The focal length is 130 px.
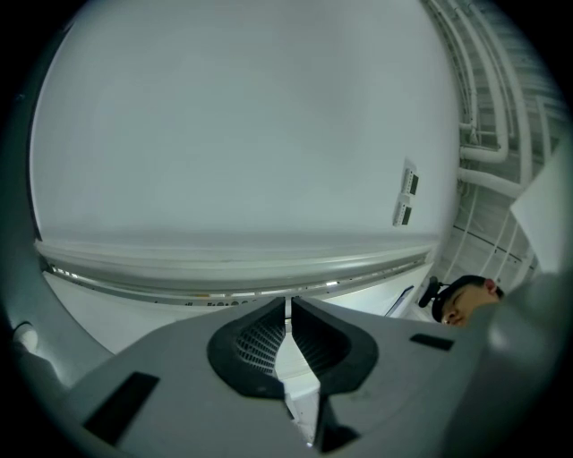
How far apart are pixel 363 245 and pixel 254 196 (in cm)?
31.7

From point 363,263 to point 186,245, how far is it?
443 mm

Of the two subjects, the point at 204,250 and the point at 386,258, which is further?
the point at 386,258

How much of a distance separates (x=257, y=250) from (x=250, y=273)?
5.8 cm

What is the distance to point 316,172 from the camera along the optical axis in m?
0.255

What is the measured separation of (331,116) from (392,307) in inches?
32.38

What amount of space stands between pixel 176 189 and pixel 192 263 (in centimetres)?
15.1

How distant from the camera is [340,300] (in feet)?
1.142

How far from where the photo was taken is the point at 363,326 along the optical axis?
5.6cm

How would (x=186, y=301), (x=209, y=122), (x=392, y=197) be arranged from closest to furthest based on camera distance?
1. (x=209, y=122)
2. (x=186, y=301)
3. (x=392, y=197)

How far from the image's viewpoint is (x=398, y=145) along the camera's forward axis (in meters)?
0.285

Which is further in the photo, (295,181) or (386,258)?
(386,258)

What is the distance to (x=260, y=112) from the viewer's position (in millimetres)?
186

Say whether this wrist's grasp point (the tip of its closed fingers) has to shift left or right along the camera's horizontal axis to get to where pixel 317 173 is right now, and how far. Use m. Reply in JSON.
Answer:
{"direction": "right", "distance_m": 0.043}

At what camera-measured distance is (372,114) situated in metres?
0.235

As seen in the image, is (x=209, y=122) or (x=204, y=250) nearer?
(x=209, y=122)

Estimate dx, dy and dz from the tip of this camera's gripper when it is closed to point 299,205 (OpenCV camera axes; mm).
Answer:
(7, -102, 159)

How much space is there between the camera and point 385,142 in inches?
10.72

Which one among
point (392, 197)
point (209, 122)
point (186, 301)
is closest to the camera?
point (209, 122)

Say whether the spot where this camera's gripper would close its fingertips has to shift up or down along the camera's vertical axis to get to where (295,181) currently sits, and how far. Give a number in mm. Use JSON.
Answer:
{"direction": "up", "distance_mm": 146}

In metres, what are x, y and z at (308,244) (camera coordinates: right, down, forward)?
(0.037, 0.035, 0.302)

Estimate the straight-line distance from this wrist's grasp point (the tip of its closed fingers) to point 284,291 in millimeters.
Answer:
211

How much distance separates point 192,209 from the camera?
21.3cm

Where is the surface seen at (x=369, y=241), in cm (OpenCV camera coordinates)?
(22.5, 3.7, 36.1)

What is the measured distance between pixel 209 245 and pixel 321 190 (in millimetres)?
253

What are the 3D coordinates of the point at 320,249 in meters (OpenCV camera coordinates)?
(0.069, 0.047, 0.313)

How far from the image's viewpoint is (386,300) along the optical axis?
1.500 ft
